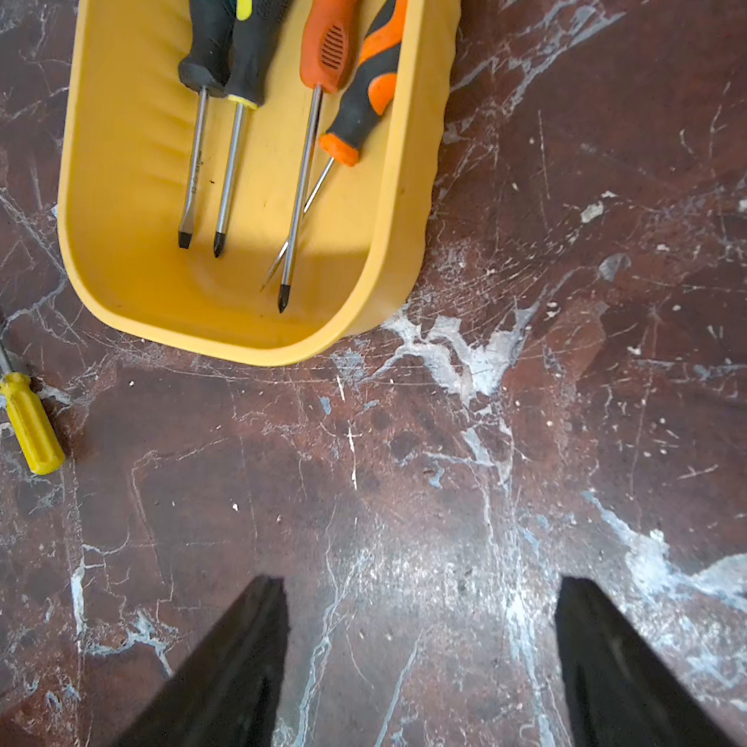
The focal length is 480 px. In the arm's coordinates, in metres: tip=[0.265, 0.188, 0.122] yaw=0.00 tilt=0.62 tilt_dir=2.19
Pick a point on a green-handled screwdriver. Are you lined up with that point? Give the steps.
Green-handled screwdriver: pixel (203, 78)
Spot straight below the gripper: (526, 460)
Error right in the picture ≈ -0.156 m
Error up in the picture ≈ 0.167 m
Picture right, in the arm's axes = (cos(yaw), sin(yaw)) = (cos(0.00), sin(0.00)) = (1.000, 0.000)
Picture up, in the arm's axes = (-sin(yaw), cos(yaw)) = (0.000, 1.000)
Move = error right × picture right + error up × picture up = -0.156 × (1.000, 0.000) + 0.167 × (0.000, 1.000) = (-0.156, 0.167) m
Goal = tip + move = (0.265, 0.188) + (-0.156, 0.167) = (0.109, 0.355) m
Length of the move = √((-0.156)² + 0.167²) = 0.229 m
Lined up (within 0.02 m)? 0.229 ≥ 0.02, so no
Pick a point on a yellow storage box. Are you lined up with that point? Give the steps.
Yellow storage box: pixel (184, 298)
Spot straight below the gripper: (526, 460)
Error right in the picture ≈ -0.162 m
Error up in the picture ≈ 0.064 m
Picture right, in the arm's axes = (cos(yaw), sin(yaw)) = (cos(0.00), sin(0.00)) = (1.000, 0.000)
Picture up, in the arm's axes = (-sin(yaw), cos(yaw)) = (0.000, 1.000)
Move = error right × picture right + error up × picture up = -0.162 × (1.000, 0.000) + 0.064 × (0.000, 1.000) = (-0.162, 0.064) m
Goal = tip + move = (0.265, 0.188) + (-0.162, 0.064) = (0.103, 0.252) m
Length of the move = √((-0.162)² + 0.064²) = 0.174 m
Lined up (within 0.02 m)? 0.174 ≥ 0.02, so no
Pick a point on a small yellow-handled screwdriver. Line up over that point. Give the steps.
Small yellow-handled screwdriver: pixel (27, 412)
Spot straight below the gripper: (526, 460)
Error right in the picture ≈ -0.307 m
Error up in the picture ≈ 0.001 m
Picture right, in the arm's axes = (cos(yaw), sin(yaw)) = (cos(0.00), sin(0.00)) = (1.000, 0.000)
Picture up, in the arm's axes = (-sin(yaw), cos(yaw)) = (0.000, 1.000)
Move = error right × picture right + error up × picture up = -0.307 × (1.000, 0.000) + 0.001 × (0.000, 1.000) = (-0.307, 0.001) m
Goal = tip + move = (0.265, 0.188) + (-0.307, 0.001) = (-0.042, 0.189) m
Length of the move = √((-0.307)² + 0.001²) = 0.307 m
Lined up before the move (within 0.02 m)? 0.307 ≥ 0.02, so no
